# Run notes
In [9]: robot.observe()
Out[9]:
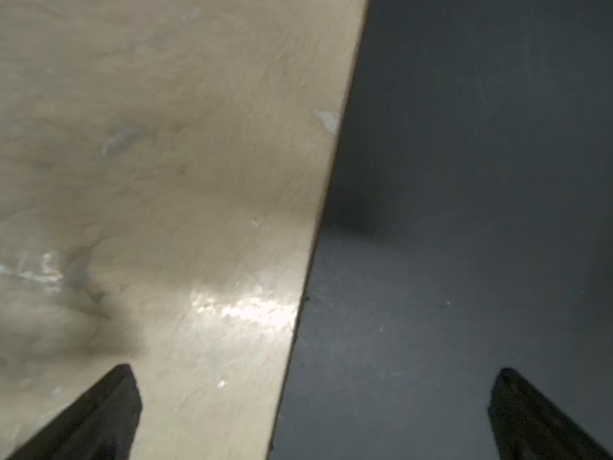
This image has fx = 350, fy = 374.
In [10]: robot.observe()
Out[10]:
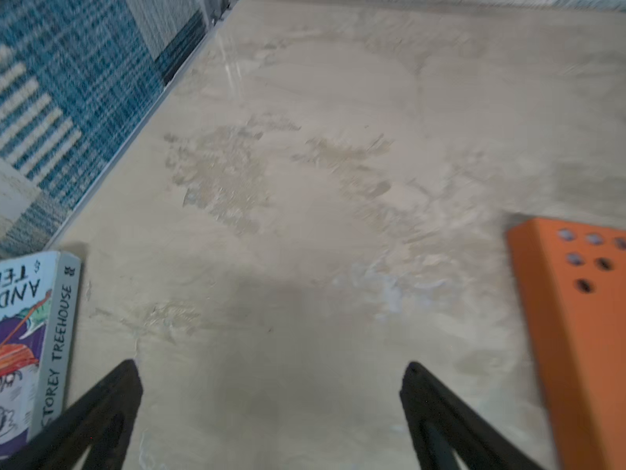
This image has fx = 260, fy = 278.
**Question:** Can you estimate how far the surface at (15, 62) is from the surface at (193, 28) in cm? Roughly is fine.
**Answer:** Approx. 23 centimeters

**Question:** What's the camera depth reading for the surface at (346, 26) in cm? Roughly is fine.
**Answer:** Approx. 33 centimeters

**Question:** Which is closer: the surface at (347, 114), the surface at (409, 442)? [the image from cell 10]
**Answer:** The surface at (409, 442)

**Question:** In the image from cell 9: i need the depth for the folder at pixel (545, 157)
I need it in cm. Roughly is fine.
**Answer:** Approx. 13 centimeters

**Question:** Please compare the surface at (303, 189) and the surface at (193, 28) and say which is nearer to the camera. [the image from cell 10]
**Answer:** The surface at (303, 189)

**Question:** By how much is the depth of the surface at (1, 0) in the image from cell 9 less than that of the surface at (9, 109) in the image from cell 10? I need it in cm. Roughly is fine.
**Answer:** 11 centimeters

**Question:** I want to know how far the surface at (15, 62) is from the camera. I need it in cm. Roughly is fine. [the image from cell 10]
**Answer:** Approx. 18 centimeters

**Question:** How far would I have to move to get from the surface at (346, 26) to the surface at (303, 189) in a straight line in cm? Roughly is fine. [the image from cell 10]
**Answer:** Approx. 24 centimeters

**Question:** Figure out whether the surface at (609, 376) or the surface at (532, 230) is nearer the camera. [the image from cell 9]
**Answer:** The surface at (532, 230)

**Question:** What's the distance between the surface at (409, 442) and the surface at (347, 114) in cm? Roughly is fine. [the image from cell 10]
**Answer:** Approx. 24 centimeters

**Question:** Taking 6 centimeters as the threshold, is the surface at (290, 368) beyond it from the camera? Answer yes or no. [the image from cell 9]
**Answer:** Yes

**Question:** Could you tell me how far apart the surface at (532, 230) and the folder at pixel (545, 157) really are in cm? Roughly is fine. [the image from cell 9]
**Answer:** Approx. 3 centimeters

